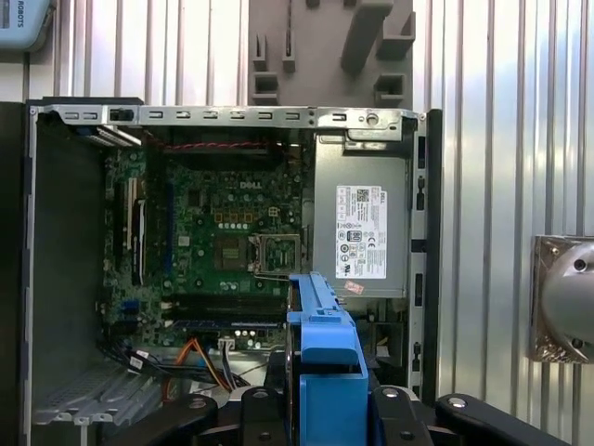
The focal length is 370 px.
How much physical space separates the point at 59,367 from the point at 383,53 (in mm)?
500

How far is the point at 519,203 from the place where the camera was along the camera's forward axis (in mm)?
466

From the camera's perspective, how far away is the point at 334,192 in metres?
0.310

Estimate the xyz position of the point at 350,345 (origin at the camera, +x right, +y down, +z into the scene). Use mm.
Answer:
(18, 38, 120)

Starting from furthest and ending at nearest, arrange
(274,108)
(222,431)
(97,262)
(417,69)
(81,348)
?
1. (417,69)
2. (97,262)
3. (81,348)
4. (274,108)
5. (222,431)

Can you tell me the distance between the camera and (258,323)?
433mm

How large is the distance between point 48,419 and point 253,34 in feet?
1.498

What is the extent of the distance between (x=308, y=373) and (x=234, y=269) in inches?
13.46

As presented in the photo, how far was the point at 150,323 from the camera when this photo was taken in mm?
450

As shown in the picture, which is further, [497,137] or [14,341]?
[497,137]

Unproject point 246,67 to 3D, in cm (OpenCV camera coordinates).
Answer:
(-6.3, -20.7, 47.1)

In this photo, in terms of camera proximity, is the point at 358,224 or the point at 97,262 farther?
the point at 97,262

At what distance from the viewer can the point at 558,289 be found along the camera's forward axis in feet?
1.431

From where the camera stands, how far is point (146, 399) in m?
0.362

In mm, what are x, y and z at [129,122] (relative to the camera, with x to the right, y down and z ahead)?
(-135, -86, 297)

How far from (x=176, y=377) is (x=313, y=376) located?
330 millimetres

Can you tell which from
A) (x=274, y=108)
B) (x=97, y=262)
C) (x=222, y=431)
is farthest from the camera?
(x=97, y=262)

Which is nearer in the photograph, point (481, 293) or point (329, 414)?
point (329, 414)

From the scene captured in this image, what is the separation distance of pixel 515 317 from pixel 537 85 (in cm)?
29.9

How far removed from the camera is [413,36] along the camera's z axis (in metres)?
0.423

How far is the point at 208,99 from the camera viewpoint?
0.472 m

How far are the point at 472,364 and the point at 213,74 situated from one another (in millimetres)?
500

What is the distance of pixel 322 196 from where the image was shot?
0.310 metres
